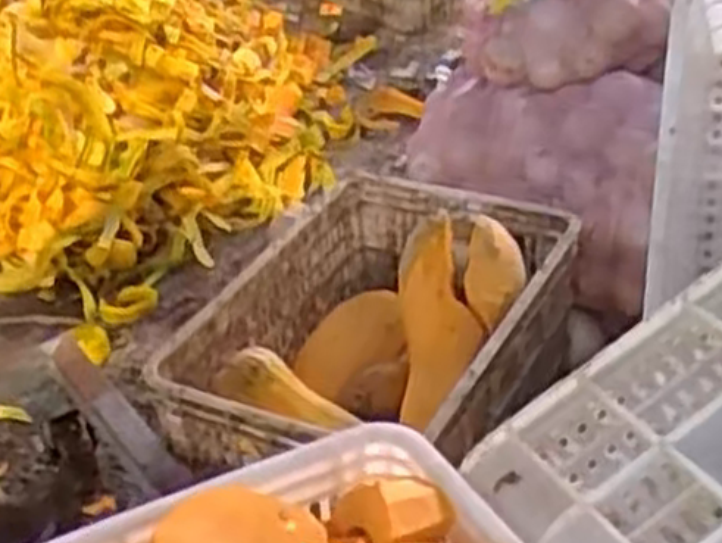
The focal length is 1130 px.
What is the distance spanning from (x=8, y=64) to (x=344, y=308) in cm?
83.4

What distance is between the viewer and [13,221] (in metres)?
1.88

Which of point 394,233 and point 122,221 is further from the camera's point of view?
point 122,221

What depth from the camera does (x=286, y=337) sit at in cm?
144.7

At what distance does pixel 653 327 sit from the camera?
83.7 cm

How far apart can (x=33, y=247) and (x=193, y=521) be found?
1182 mm

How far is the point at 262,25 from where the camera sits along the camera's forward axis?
232.4cm

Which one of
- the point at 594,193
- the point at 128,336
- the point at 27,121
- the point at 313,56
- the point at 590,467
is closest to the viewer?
the point at 590,467

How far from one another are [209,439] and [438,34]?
4.722ft

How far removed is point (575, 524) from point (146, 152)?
1.33 meters

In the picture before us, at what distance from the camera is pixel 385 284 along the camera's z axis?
160.5cm

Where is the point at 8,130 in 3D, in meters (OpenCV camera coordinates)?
(-0.600, -0.239, 1.939)

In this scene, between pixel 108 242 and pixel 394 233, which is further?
pixel 108 242

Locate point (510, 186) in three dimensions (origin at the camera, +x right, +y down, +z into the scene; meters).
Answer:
(0.212, -0.120, 1.607)

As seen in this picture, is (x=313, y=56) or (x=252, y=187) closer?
(x=252, y=187)

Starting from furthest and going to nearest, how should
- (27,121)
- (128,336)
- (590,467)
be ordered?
(27,121) → (128,336) → (590,467)

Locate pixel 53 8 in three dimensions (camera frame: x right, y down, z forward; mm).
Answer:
(-530, -453, 1979)

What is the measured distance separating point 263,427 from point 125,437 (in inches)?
7.59

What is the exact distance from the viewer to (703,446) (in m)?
0.75

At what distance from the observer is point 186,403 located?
1223 mm

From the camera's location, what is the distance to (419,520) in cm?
76.0

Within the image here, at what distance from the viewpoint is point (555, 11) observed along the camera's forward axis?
1.61m

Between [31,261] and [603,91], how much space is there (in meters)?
0.93
